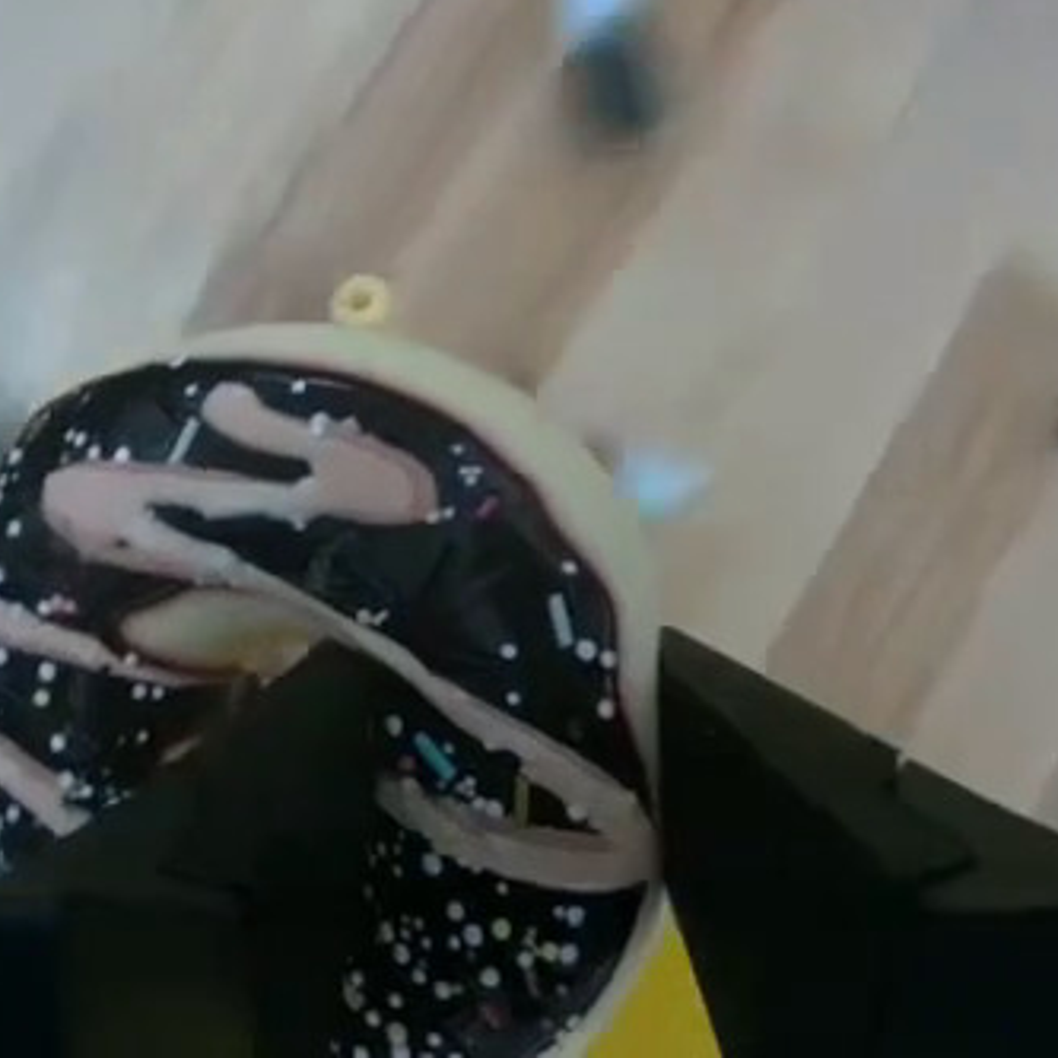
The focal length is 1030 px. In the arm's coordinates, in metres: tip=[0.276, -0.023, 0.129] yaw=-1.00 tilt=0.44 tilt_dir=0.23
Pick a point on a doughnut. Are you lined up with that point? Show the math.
Doughnut: at (252, 602)
Going straight down, the gripper lands at: (511, 674)
Error right in the image ≈ -0.027 m
Error up in the image ≈ 0.008 m
Image right, in the arm's axes = (cos(yaw), sin(yaw)) = (cos(-1.00), sin(-1.00)) = (0.540, -0.841)
Image up, in the arm's axes = (-sin(yaw), cos(yaw)) = (0.841, 0.540)
Move = error right × image right + error up × image up = -0.027 × (0.540, -0.841) + 0.008 × (0.841, 0.540) = (-0.008, 0.027) m
Target = tip + move = (0.276, -0.023) + (-0.008, 0.027) = (0.268, 0.004) m
Distance to move = √((-0.008)² + 0.027²) = 0.028 m
Lined up (within 0.02 m)? 0.028 ≥ 0.02, so no
